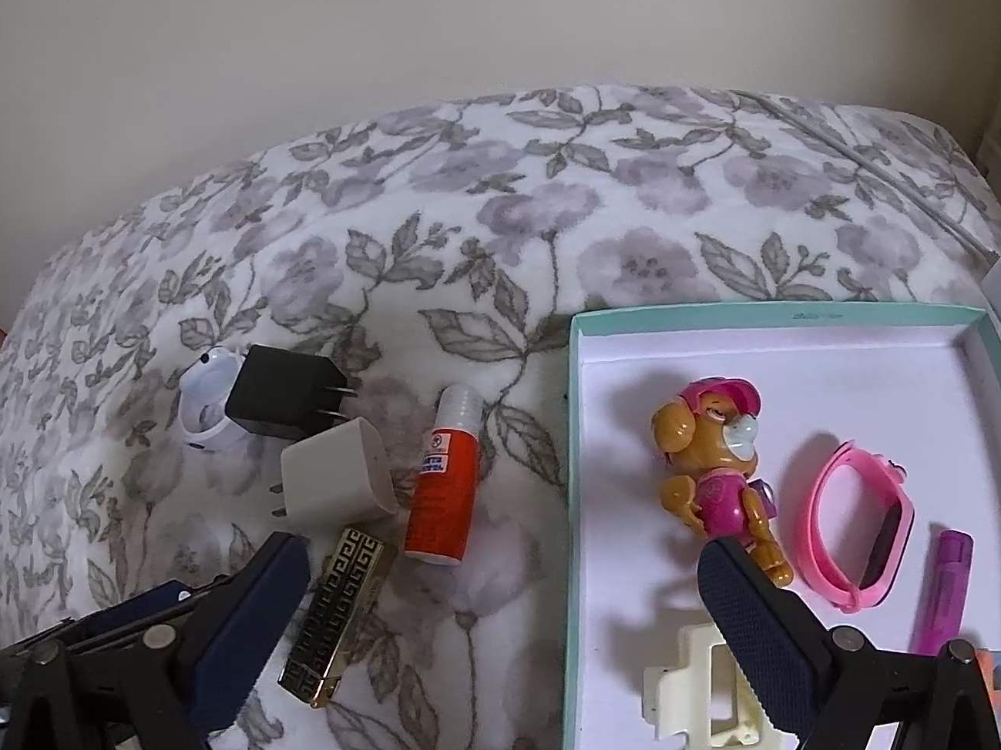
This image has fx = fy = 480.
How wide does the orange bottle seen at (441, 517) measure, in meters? About 0.023 meters.
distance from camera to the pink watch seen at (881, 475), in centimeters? About 14.3 centimeters.
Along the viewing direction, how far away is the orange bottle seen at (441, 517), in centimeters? About 17.3 centimeters.
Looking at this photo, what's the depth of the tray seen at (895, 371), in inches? About 6.8 inches.
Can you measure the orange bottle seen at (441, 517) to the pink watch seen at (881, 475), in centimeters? About 17.9 centimeters.
